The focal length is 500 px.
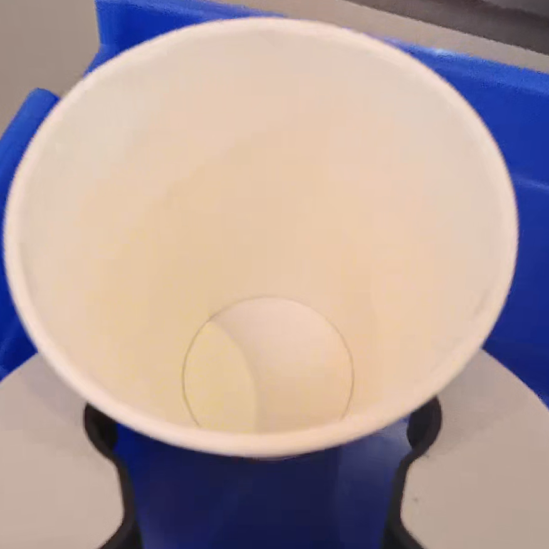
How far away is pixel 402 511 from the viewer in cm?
6.9

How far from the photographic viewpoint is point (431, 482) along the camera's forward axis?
0.07 metres

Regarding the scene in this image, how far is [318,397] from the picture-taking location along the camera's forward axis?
13.4 cm

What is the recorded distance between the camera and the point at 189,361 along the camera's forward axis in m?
0.14

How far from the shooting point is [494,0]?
11.38 inches

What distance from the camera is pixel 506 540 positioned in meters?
0.07

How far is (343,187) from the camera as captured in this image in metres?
0.12

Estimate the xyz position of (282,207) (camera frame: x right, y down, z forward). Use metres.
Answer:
(0.002, -0.015, 0.127)

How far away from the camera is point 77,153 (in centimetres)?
10.2

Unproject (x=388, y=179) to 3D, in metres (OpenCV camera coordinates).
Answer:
(0.024, -0.019, 0.111)

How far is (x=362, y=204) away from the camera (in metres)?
0.12
